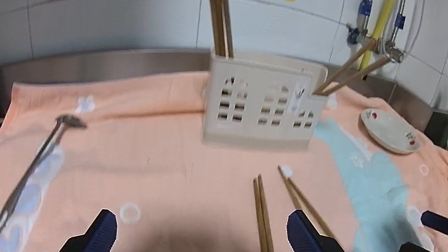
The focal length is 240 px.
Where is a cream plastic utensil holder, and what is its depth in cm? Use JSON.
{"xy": [260, 104], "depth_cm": 33.4}
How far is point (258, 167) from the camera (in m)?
0.350
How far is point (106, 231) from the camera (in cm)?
9.5
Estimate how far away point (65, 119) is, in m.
0.335
